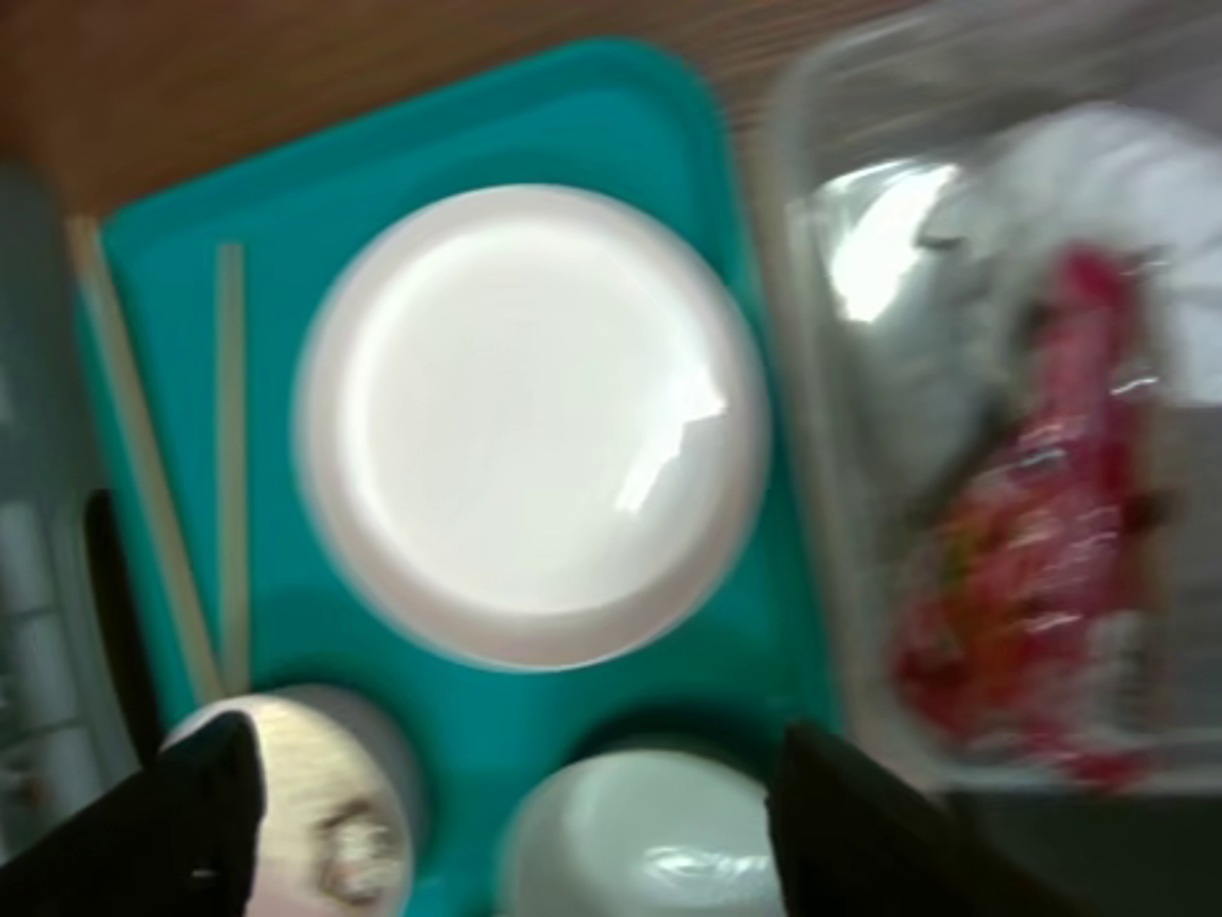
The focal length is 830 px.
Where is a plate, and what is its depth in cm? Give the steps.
Position in the image: (533, 441)
Opposite edges: (530, 187), (530, 668)
Apparent size = 668 - 187 = 481 px
Actual size: about 18.6 cm
Distance = focal length * actual size / apparent size = 830 * 18.6 / 481 = 32.1 cm
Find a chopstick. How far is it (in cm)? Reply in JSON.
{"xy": [108, 327], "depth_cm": 38.9}
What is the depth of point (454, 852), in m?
0.370
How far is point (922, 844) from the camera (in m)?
0.064
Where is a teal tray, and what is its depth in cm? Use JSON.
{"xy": [596, 118], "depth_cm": 31.1}
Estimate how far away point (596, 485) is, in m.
0.324
